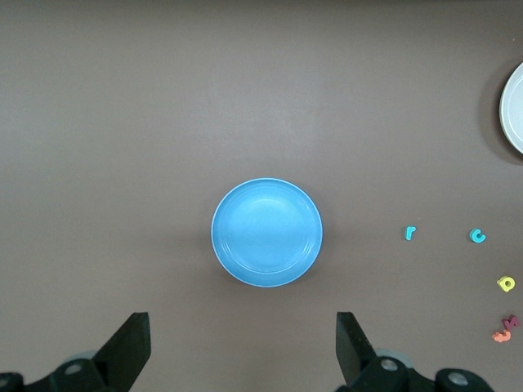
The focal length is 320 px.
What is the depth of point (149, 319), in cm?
60.5
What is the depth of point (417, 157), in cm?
57.2
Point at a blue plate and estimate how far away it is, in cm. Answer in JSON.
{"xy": [265, 229], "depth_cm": 58.0}
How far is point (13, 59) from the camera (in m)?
0.56
